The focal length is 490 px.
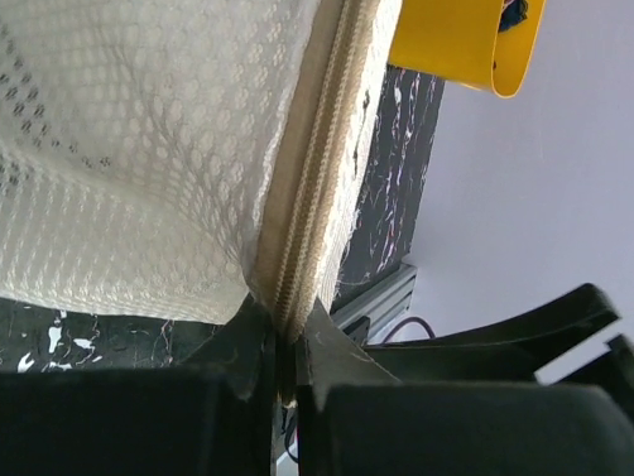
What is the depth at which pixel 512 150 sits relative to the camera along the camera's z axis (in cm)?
72.8

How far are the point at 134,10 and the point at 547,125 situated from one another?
0.690 metres

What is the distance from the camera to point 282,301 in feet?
0.352

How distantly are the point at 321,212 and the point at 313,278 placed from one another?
0.58 inches

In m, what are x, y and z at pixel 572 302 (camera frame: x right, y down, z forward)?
(0.120, 0.030, 0.237)

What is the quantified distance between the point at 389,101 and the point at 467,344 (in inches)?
14.57

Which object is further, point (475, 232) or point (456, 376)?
point (475, 232)

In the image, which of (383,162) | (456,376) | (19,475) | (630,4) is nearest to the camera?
(19,475)

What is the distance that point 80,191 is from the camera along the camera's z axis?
15.9 centimetres

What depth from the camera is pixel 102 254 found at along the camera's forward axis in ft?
0.544

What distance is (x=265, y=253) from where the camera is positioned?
0.107 metres

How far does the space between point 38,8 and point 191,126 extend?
0.216 feet

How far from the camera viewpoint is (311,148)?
0.099 m

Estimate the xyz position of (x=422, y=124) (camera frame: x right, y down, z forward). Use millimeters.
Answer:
(143, -155, 671)

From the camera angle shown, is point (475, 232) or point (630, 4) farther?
point (475, 232)

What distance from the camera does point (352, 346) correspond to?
0.093 m

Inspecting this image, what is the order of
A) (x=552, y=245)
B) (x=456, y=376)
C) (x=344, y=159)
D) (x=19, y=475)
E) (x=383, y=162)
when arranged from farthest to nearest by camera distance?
(x=552, y=245)
(x=383, y=162)
(x=456, y=376)
(x=344, y=159)
(x=19, y=475)

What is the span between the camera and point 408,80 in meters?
0.580

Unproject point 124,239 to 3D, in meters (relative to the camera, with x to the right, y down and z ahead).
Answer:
(-0.066, 0.000, 0.165)

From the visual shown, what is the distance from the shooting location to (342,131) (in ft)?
0.323

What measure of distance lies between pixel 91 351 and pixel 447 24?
36.3 cm

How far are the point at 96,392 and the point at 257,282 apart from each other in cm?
7.7

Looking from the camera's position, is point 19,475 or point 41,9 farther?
point 41,9
